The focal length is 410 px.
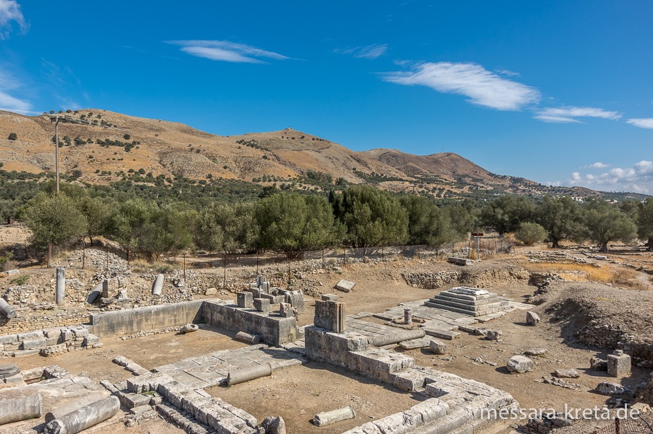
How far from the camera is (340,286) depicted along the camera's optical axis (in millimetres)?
23781

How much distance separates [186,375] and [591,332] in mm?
13267

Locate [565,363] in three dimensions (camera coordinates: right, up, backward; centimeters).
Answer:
(722, -445, -1252)

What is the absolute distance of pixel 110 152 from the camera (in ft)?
227

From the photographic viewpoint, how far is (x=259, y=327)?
15.0 metres

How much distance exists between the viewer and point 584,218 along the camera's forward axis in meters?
44.6

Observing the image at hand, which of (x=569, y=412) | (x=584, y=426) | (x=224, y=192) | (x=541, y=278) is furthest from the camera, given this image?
(x=224, y=192)

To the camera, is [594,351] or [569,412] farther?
[594,351]

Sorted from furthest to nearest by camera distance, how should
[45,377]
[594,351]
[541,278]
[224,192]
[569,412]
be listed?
[224,192] > [541,278] > [594,351] > [45,377] > [569,412]

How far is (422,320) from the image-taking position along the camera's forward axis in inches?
698

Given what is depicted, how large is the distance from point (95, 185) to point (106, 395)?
50684mm

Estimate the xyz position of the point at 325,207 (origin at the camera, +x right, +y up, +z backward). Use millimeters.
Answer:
(-75, 695, -31484)

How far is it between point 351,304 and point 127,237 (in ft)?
53.3

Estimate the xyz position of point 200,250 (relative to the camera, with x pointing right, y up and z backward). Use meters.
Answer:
(-10.47, -2.76, -34.31)

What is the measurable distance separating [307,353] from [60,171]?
61.1 m

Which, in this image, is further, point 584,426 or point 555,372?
point 555,372

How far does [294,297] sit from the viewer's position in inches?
766

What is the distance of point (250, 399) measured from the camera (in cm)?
998

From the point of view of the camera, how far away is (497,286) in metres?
25.2

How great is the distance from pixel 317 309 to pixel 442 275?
1561 cm

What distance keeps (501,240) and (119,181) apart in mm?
48322

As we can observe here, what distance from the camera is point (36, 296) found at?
17.8 meters
